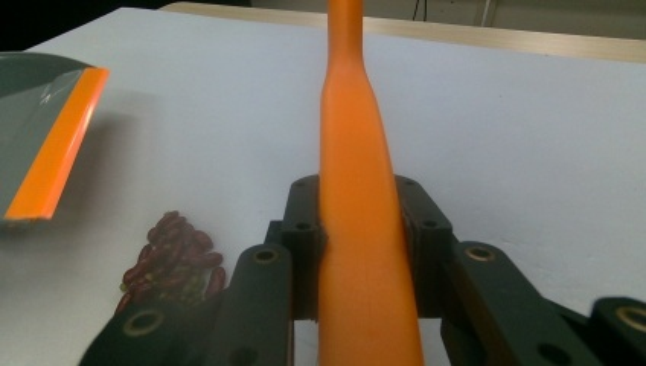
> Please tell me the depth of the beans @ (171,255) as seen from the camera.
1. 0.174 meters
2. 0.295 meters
1
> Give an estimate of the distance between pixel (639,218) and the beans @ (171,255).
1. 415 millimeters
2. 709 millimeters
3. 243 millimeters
3
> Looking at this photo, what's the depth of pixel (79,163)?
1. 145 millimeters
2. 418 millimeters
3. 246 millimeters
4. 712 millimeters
3
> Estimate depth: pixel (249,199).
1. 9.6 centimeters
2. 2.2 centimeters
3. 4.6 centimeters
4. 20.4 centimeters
4
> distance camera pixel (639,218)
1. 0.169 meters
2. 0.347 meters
1
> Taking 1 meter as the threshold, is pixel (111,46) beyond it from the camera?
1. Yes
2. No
2
